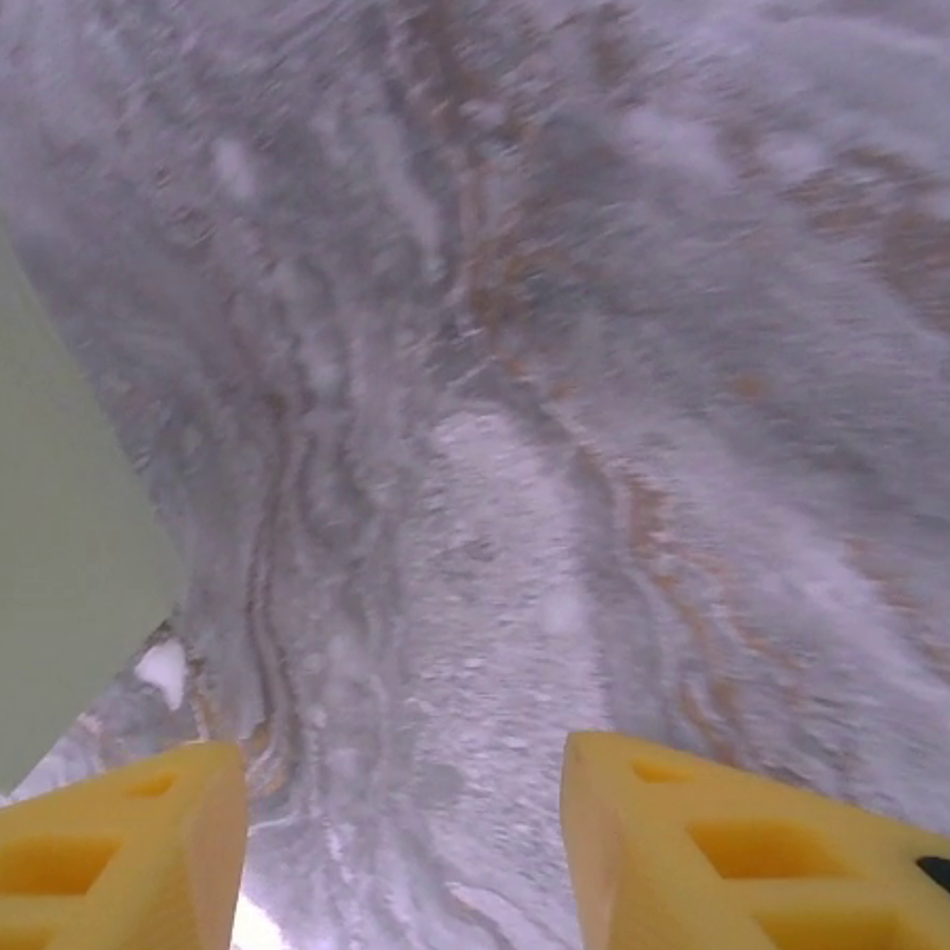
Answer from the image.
Operator: Is 300 millimetres more than the distance from the fingertips to the marble? (yes/no)
Robot: yes
